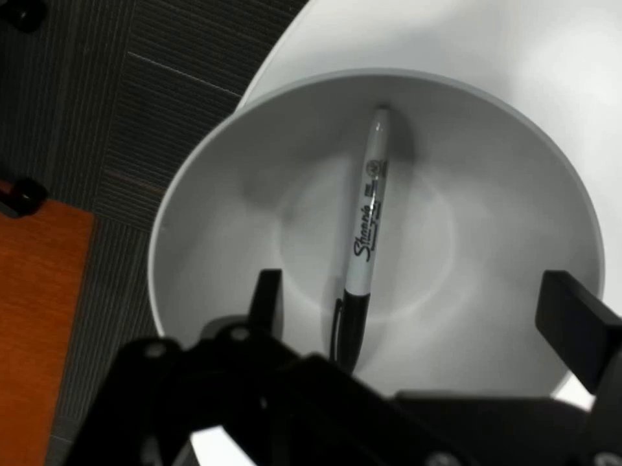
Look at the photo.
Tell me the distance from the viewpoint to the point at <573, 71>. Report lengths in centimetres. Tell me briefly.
The camera sees the point at <573, 71> at a depth of 20.4 cm.
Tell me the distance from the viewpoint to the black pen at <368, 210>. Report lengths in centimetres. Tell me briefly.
The camera sees the black pen at <368, 210> at a depth of 21.1 cm.
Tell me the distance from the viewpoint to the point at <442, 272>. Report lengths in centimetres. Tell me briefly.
The camera sees the point at <442, 272> at a depth of 23.9 cm.
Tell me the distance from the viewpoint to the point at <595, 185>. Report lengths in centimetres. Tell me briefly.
The camera sees the point at <595, 185> at a depth of 22.2 cm.
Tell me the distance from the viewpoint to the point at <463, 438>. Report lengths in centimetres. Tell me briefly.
The camera sees the point at <463, 438> at a depth of 8.4 cm.
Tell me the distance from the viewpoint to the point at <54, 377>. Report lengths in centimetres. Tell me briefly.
The camera sees the point at <54, 377> at a depth of 118.9 cm.
